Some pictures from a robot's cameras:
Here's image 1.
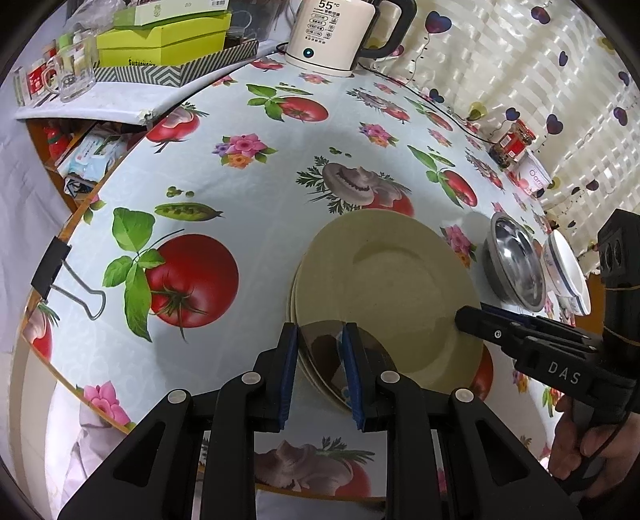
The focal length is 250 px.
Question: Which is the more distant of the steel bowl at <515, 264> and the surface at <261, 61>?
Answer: surface at <261, 61>

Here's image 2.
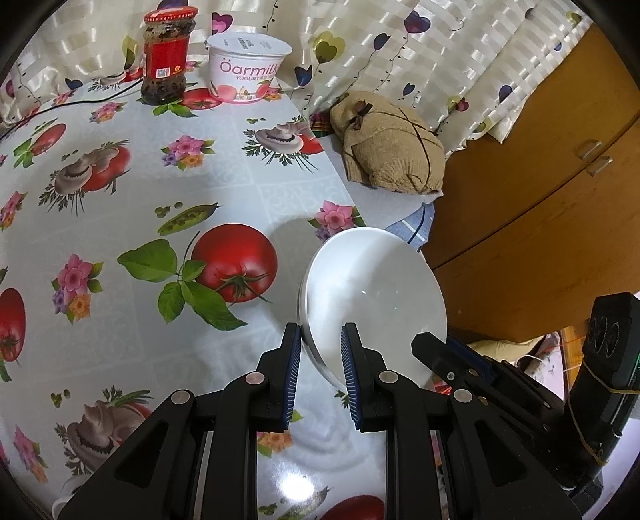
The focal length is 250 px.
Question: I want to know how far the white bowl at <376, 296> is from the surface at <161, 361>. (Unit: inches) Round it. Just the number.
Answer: 6

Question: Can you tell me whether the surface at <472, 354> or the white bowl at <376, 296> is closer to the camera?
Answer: surface at <472, 354>

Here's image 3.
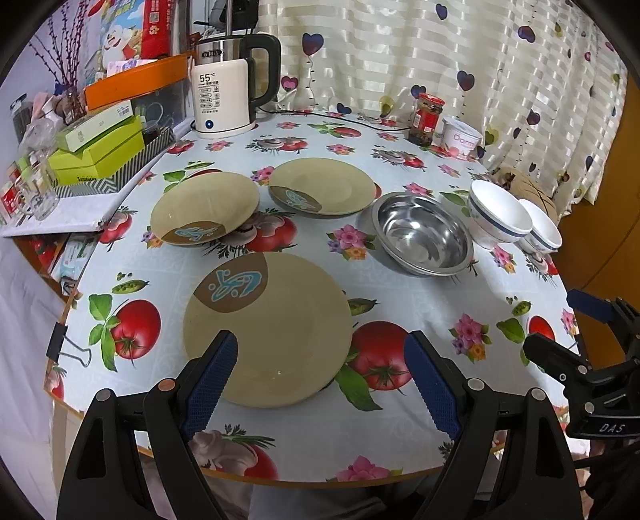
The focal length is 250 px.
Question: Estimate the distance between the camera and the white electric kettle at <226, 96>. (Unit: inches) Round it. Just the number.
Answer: 15

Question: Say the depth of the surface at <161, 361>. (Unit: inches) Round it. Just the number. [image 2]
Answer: 5

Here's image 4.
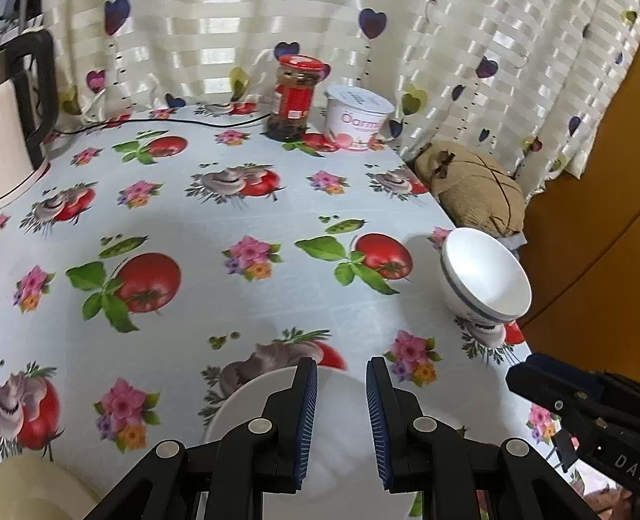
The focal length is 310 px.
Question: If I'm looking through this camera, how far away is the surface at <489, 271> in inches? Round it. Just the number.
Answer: 12

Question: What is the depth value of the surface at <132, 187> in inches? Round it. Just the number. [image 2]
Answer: 7

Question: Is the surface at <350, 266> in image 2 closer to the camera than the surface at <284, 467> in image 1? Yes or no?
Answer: No.

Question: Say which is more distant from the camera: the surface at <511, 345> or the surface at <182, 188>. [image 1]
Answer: surface at <182, 188>

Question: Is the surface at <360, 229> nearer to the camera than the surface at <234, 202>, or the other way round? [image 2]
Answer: surface at <360, 229>

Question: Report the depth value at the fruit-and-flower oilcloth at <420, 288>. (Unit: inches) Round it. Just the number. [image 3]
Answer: 10

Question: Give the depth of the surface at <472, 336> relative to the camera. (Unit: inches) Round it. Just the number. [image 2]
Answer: 32

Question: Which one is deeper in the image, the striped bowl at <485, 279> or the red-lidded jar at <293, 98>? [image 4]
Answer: red-lidded jar

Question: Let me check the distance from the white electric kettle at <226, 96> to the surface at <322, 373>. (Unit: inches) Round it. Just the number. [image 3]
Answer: 20

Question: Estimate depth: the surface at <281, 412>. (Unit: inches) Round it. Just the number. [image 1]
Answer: 3

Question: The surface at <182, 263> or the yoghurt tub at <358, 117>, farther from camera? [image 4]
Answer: yoghurt tub at <358, 117>

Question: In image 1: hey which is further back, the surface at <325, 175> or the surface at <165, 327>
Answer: surface at <325, 175>

